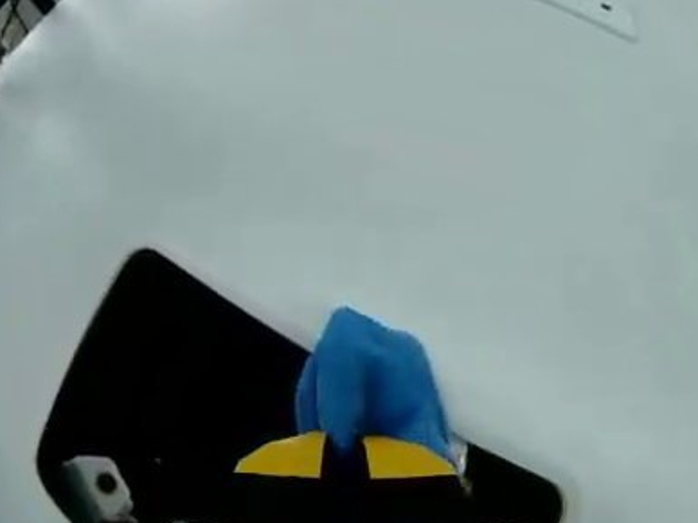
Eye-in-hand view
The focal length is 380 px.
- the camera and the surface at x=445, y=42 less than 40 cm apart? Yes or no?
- yes
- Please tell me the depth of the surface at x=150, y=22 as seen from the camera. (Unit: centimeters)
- roughly 25.8 cm
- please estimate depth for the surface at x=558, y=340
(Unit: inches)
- roughly 5.3 in
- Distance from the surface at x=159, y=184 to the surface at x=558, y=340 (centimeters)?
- roughly 21.2 cm
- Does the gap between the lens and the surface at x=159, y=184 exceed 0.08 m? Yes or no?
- yes
